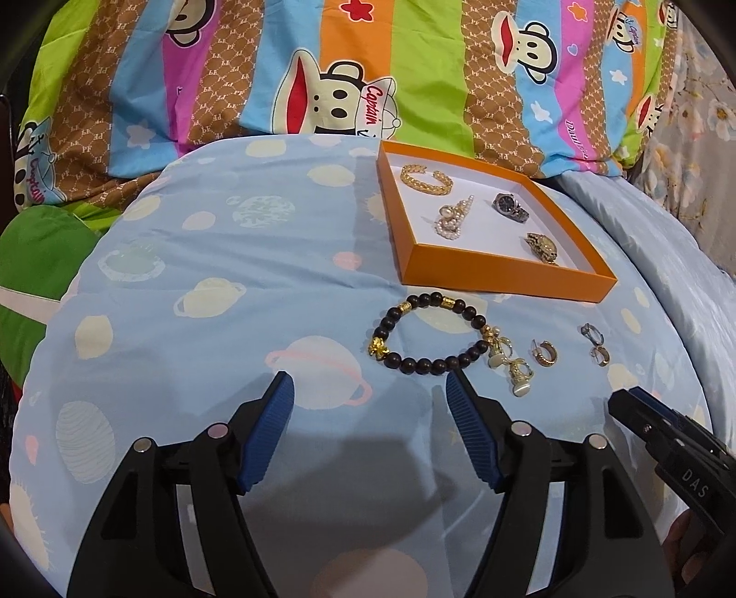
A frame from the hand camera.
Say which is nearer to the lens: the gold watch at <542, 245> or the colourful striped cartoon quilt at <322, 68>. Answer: The gold watch.
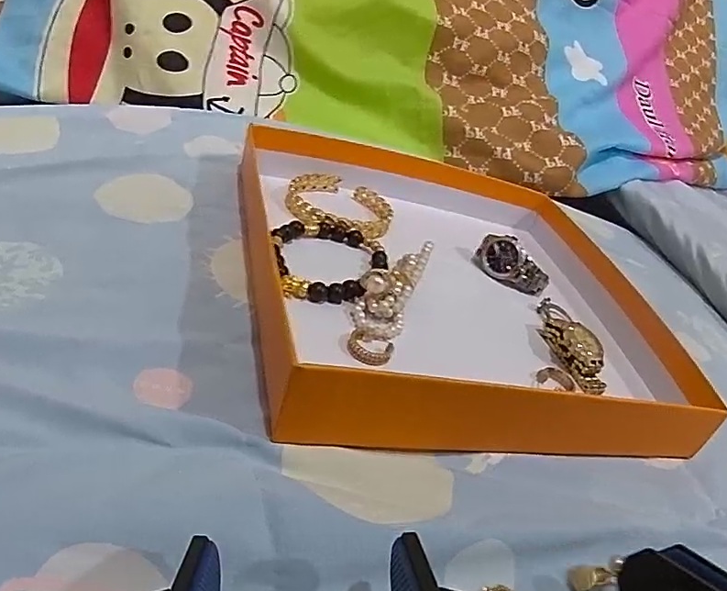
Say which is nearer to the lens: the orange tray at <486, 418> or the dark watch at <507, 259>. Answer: The orange tray.
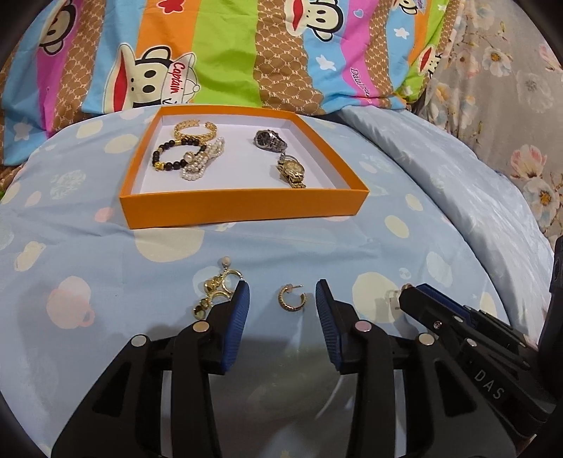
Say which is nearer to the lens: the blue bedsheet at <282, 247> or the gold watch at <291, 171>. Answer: The blue bedsheet.
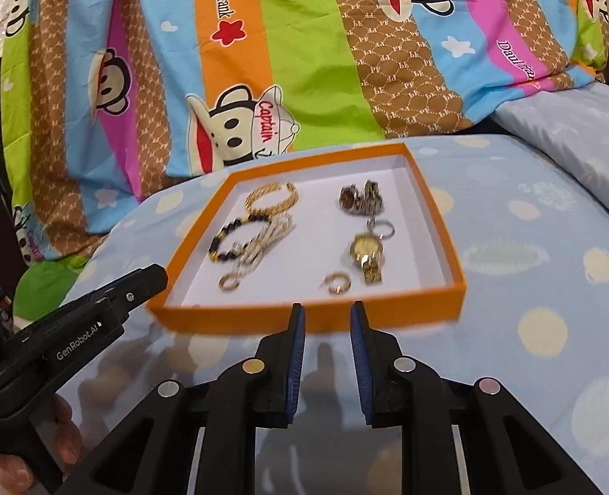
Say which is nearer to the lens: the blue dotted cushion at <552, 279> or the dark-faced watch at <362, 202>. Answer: The blue dotted cushion.
